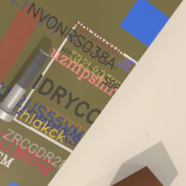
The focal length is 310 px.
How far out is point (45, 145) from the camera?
209 millimetres

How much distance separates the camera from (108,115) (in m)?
0.253

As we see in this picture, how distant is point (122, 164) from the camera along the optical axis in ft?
0.881

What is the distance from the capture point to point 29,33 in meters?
0.187

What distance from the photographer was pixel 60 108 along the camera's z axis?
0.204m

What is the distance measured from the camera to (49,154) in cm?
21.1

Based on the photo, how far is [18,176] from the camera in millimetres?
210

